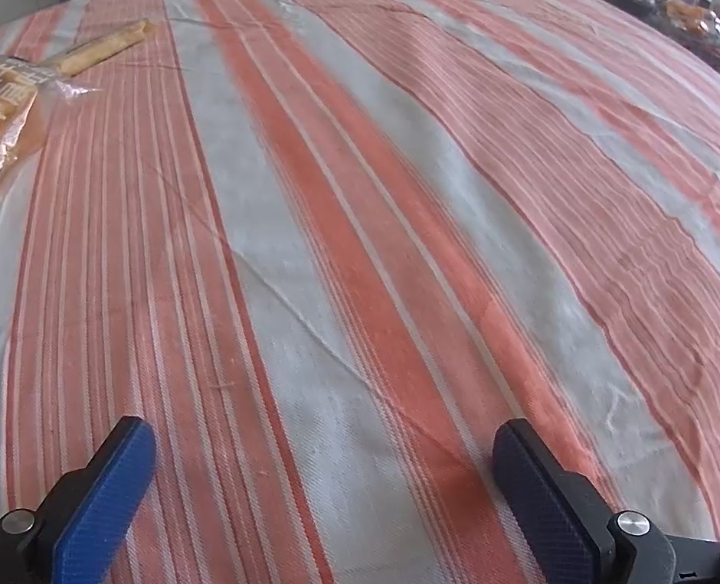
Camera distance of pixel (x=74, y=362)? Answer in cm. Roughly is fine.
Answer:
13 centimeters
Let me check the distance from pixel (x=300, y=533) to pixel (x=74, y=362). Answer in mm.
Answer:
86 millimeters
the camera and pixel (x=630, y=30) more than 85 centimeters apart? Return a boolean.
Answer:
false
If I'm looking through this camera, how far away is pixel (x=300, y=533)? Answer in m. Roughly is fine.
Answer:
0.10 meters
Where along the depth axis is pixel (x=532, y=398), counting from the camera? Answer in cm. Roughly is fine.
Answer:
13 centimeters
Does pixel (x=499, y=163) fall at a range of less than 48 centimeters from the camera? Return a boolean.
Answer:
true
